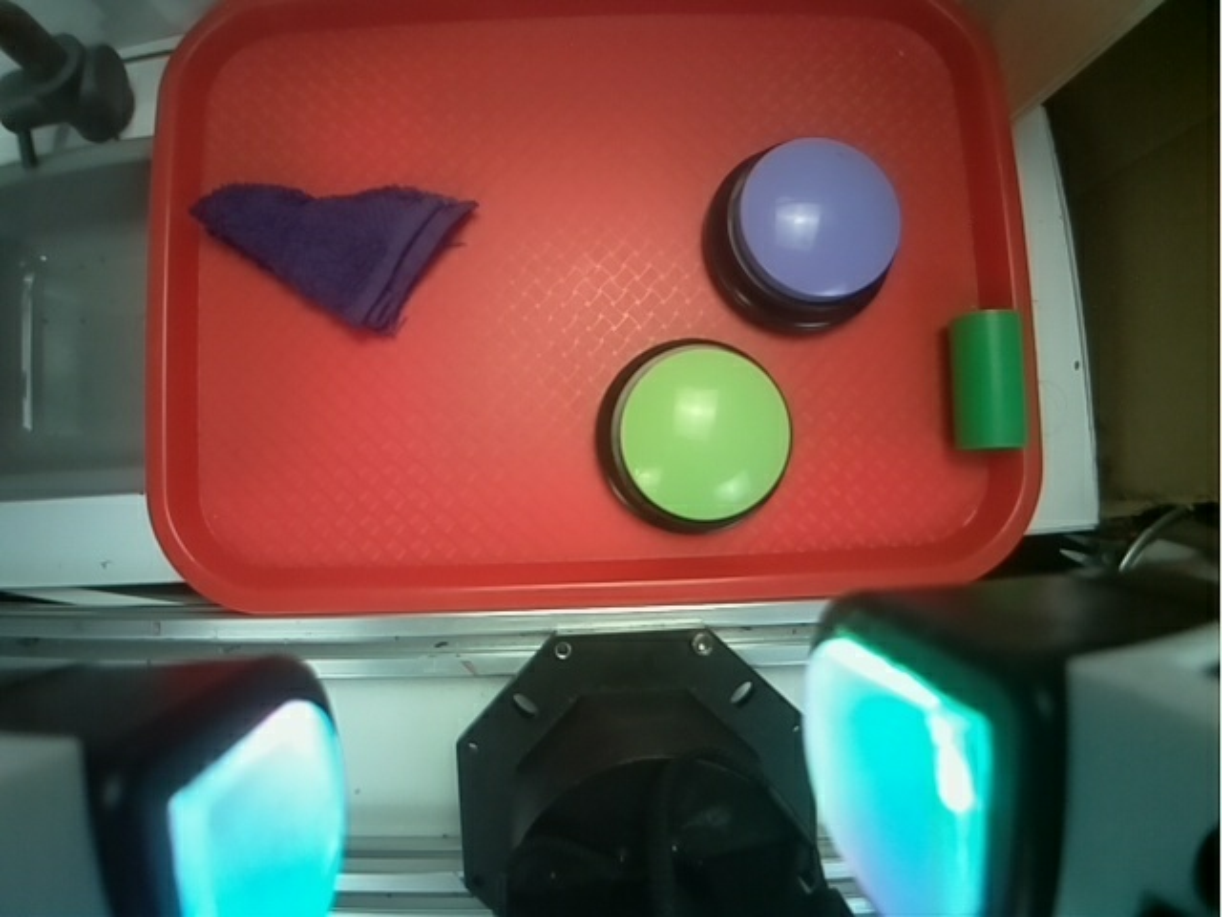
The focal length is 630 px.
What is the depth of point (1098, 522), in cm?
29.9
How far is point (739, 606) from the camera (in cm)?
28.6
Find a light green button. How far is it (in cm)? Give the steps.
Pixel: (697, 434)
Endpoints: (655, 360), (752, 506)
Span in the image = sqrt((752 - 655)**2 + (506 - 360)**2) = 175 px
Real span ~ 7.2 cm
Distance from the camera = focal length * real span / span in the image = 630 * 7.2 / 175 = 25.9 cm
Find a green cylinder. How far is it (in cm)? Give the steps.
Pixel: (990, 377)
Endpoints: (984, 310), (991, 449)
Span in the image = sqrt((991 - 984)**2 + (449 - 310)**2) = 139 px
Real span ~ 6.2 cm
Distance from the camera = focal length * real span / span in the image = 630 * 6.2 / 139 = 28.1 cm
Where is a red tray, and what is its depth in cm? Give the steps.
Pixel: (382, 516)
Endpoints: (149, 307), (1030, 307)
Span in the image = 1030 - 149 = 881 px
Real span ~ 40.6 cm
Distance from the camera = focal length * real span / span in the image = 630 * 40.6 / 881 = 29.0 cm
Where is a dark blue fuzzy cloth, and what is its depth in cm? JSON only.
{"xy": [333, 243], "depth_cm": 28.0}
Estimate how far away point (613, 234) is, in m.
0.29
